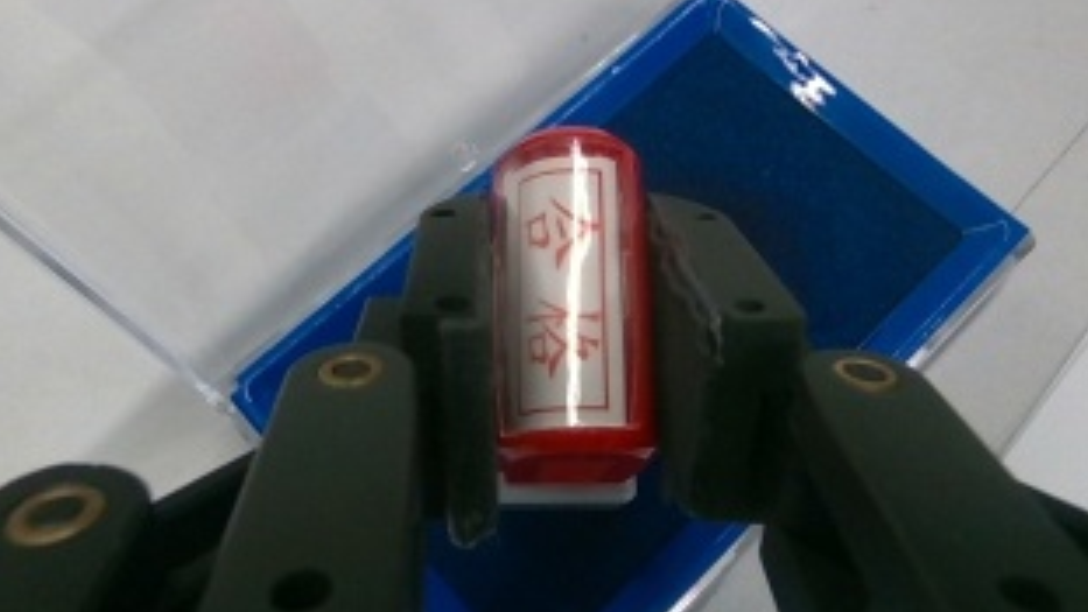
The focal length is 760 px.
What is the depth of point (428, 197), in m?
0.17
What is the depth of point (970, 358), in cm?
15.3
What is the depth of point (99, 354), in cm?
15.9
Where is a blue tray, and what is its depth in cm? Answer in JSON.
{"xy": [883, 236], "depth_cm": 14.6}
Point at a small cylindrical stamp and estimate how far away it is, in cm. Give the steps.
Position in the image: (568, 183)
Edge pixels: (567, 130), (577, 483)
Size in pixels = √((577 - 567)² + (483 - 130)²) = 353 px
Physical size ≈ 4.9 cm
Distance from the camera = focal length × physical size / size in pixels = 760 × 4.9 / 353 = 10.5 cm
